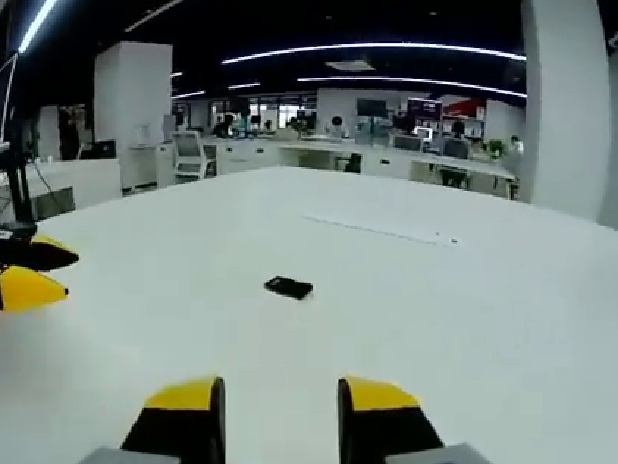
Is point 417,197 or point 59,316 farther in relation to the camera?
point 417,197

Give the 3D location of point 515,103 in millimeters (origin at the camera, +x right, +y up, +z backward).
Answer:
(3830, 2386, -4413)

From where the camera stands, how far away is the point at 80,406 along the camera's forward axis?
0.414ft

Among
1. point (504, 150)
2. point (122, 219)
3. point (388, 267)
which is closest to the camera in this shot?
point (388, 267)

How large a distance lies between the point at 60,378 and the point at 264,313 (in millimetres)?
169

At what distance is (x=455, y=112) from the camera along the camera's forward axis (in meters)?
4.977

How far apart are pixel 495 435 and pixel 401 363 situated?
0.277 feet

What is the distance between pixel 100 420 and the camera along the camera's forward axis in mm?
121

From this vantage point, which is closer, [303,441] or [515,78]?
[303,441]

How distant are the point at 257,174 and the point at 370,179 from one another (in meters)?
0.346

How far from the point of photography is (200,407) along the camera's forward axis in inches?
3.14

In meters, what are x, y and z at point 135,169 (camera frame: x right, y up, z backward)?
(-2.535, 0.960, -4.020)

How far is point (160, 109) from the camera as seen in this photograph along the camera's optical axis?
165.37 inches

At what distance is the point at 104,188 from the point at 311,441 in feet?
7.201

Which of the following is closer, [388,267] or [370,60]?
[388,267]

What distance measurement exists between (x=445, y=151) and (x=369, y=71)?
2.479m

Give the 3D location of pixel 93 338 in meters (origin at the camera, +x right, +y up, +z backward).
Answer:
(-0.166, -0.081, -0.187)

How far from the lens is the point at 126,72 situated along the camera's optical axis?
363.2 cm

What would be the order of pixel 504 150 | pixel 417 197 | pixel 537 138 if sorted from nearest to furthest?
pixel 417 197 → pixel 537 138 → pixel 504 150

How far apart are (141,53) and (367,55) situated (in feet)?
12.174

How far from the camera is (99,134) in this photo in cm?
405.2

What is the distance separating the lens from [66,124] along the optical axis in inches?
164.14

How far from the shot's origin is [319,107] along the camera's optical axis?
5204 millimetres
